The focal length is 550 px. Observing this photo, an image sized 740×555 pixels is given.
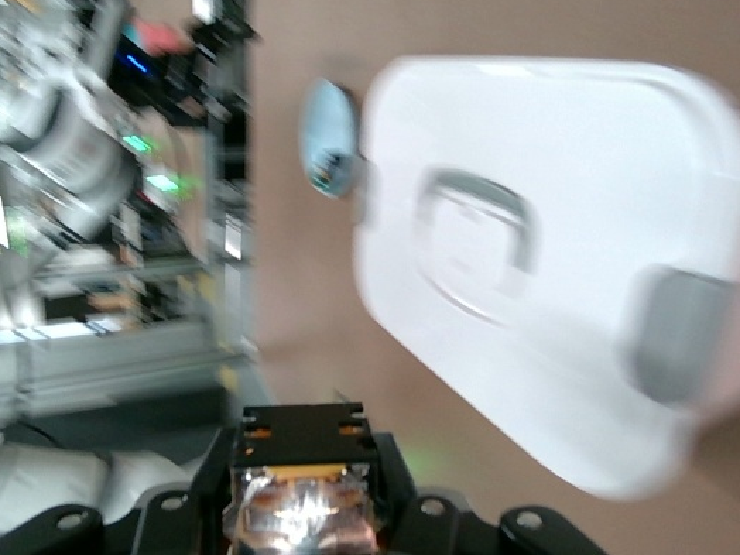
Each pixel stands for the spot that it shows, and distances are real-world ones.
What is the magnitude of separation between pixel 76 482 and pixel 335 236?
526 mm

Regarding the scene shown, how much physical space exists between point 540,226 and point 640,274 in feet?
0.215

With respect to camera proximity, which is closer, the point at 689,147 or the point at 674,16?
the point at 689,147

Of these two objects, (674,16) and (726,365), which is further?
(674,16)

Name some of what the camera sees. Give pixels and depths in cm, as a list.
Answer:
- blue plate [328,134]: 91.2 cm
- switch [301,509]: 12.4 cm
- box [557,304]: 30.9 cm

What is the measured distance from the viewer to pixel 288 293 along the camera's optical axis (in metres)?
1.185

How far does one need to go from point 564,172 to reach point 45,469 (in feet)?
2.288

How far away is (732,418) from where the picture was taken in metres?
0.388

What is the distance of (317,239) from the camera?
3.327 ft

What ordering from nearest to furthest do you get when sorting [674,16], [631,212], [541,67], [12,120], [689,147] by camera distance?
[689,147], [631,212], [541,67], [674,16], [12,120]

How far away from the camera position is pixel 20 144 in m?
0.515

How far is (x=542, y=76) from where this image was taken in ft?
0.983

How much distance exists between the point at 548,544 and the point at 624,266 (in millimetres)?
195

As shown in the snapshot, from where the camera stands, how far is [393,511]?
0.395ft

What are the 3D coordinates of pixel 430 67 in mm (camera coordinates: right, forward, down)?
(43, 392, -152)

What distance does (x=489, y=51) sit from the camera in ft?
1.849

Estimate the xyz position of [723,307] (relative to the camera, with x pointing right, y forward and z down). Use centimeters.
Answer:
(15.1, 23.8, 1.3)

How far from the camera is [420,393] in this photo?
2.455 feet
